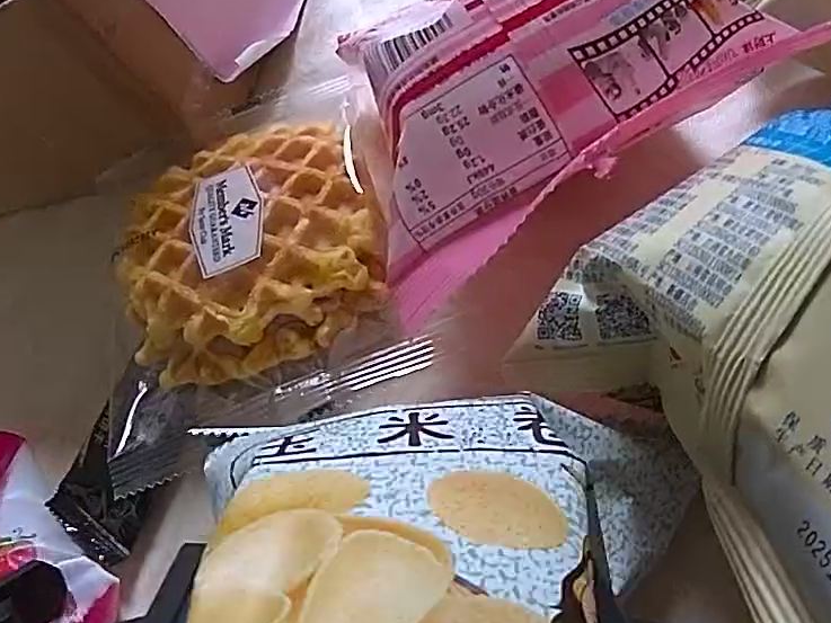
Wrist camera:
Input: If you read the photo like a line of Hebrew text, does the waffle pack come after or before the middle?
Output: After
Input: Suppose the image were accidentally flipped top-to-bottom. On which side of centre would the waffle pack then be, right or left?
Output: Left
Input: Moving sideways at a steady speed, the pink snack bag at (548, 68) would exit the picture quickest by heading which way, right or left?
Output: Right
